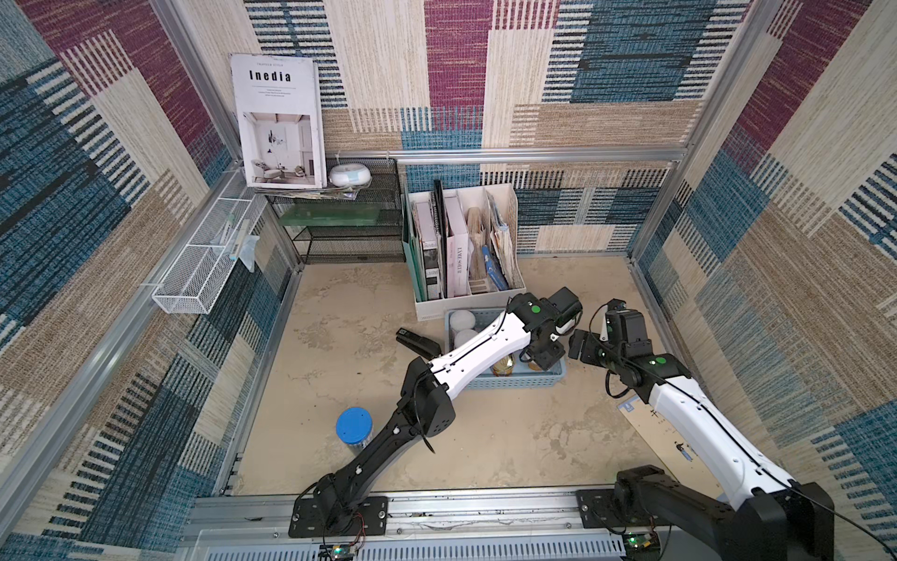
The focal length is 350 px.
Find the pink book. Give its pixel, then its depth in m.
(456, 222), 0.964 m
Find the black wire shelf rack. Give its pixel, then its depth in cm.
(364, 229), 118.0 cm
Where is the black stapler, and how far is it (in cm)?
(424, 346), 96.1 cm
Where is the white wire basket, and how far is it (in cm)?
(189, 285), 71.1 cm
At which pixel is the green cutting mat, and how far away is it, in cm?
(301, 214), 99.4 cm
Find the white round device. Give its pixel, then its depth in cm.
(342, 174), 89.6 cm
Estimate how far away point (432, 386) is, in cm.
64.0
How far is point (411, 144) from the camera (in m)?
0.95
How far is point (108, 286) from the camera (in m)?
0.59
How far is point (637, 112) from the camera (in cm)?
89.5
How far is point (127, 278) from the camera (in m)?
0.62
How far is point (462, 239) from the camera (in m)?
0.94
